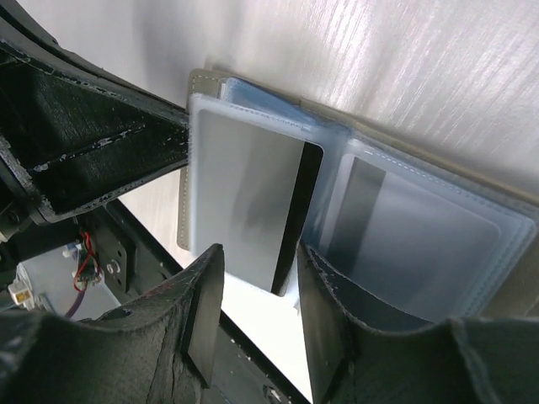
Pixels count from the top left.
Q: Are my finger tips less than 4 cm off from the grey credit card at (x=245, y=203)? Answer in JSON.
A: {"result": true}
